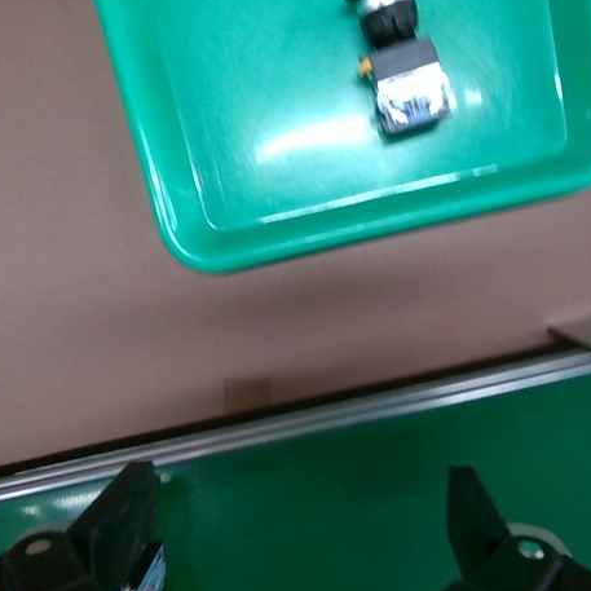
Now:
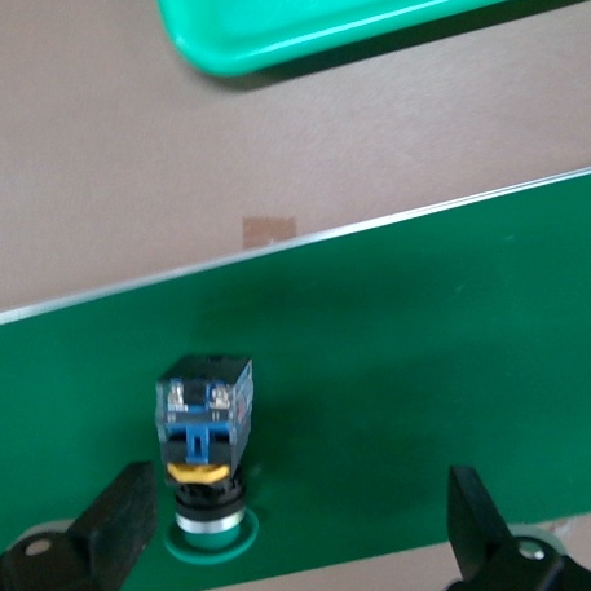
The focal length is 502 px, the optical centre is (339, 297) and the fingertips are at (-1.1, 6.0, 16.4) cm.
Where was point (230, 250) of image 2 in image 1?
[212, 405]
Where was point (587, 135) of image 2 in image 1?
[526, 313]
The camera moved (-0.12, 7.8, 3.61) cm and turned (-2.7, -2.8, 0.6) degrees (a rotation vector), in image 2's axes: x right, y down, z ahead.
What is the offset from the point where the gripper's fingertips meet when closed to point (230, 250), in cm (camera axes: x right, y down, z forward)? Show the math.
In image 1: (212, 405)
Lens distortion: small
Without the rotation = (212, 405) rotated by (2.7, 2.8, -0.6) degrees = (240, 381)
Shift in y = 381 - 250 = 131 px
Pixels from centre = 381 - 297 = 84 px
Depth = (focal length × move down - pixels from centre × move ahead) / shift = (502 × 7.8 - 84 × 3.61) / 131 = (3915.6 - 303.24) / 131 = 3612.36 / 131 = 27.6 cm
Right of the camera = (x - centre x) × depth / focal length = (230 - 339) × 27.6 / 502 = -6.0 cm
Down from the camera = (y - centre y) × depth / focal length = (250 - 297) × 27.6 / 502 = -2.6 cm
From the fingertips = (right, down, depth) - fingertips = (-6.0, -2.6, 27.6) - (-1.1, 6.0, 16.4) = (-4.9, -8.6, 11.2) cm
Between the fingers? no
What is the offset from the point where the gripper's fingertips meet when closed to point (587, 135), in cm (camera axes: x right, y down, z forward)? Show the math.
In image 1: (526, 313)
Lens distortion: small
Without the rotation = (526, 313) rotated by (2.7, 2.8, -0.6) degrees = (554, 287)
Shift in y = 287 - 135 = 152 px
Pixels from centre = 287 - 297 = -10 px
Depth = (focal length × move down - pixels from centre × move ahead) / shift = (502 × 7.8 - (-10) × 3.61) / 152 = (3915.6 - (-36.1)) / 152 = 3951.7 / 152 = 26.0 cm
Right of the camera = (x - centre x) × depth / focal length = (587 - 339) × 26.0 / 502 = 12.8 cm
Down from the camera = (y - centre y) × depth / focal length = (135 - 297) × 26.0 / 502 = -8.4 cm
From the fingertips = (right, down, depth) - fingertips = (12.8, -8.4, 26.0) - (-1.1, 6.0, 16.4) = (13.9, -14.4, 9.6) cm
Between the fingers? no
